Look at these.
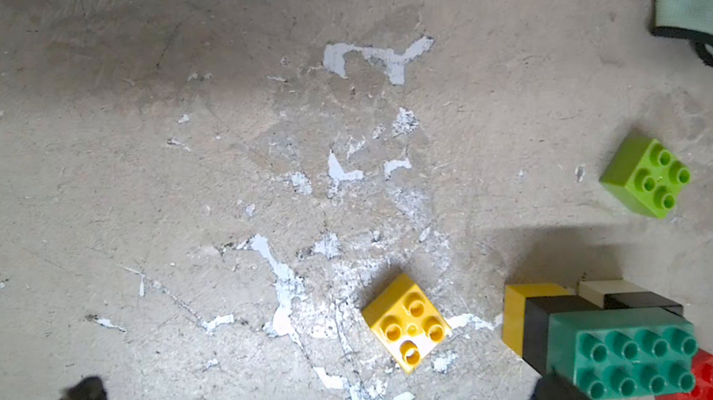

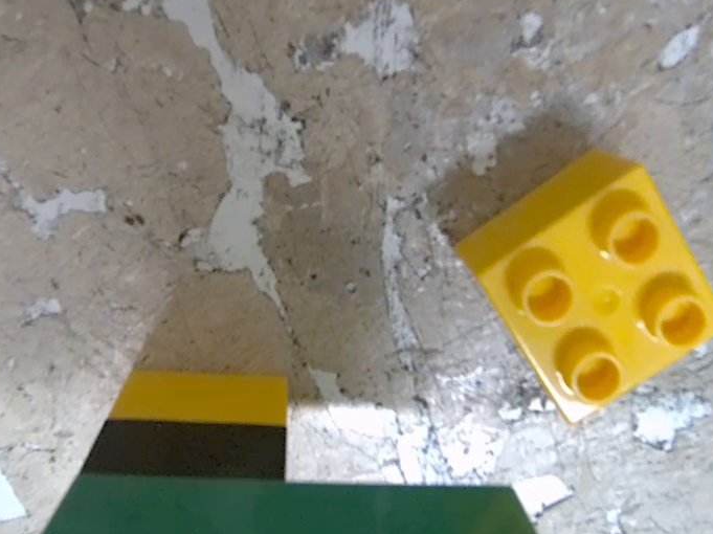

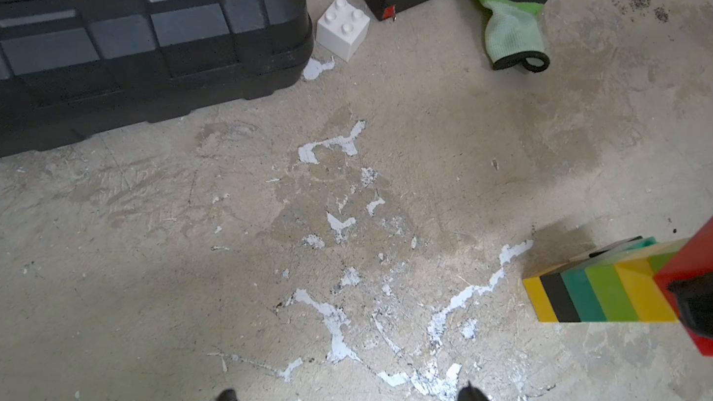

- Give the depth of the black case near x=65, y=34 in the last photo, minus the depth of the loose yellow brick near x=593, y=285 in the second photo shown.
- 0.04 m
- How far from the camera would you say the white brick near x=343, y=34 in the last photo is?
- 0.26 m
